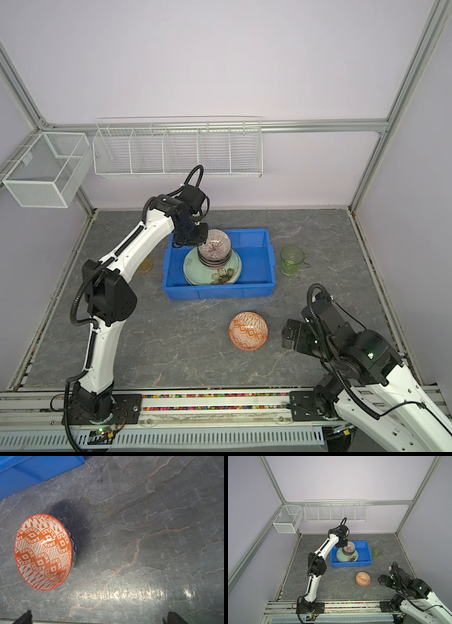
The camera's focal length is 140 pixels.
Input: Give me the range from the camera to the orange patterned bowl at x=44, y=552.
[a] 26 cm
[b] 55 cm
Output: [a]
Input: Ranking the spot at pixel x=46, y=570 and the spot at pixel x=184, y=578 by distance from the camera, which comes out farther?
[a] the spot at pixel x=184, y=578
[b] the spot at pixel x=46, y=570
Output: [b]
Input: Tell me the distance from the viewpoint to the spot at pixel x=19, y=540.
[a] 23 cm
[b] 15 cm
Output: [a]
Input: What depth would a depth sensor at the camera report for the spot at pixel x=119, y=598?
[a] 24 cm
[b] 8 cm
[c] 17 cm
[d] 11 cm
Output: [a]
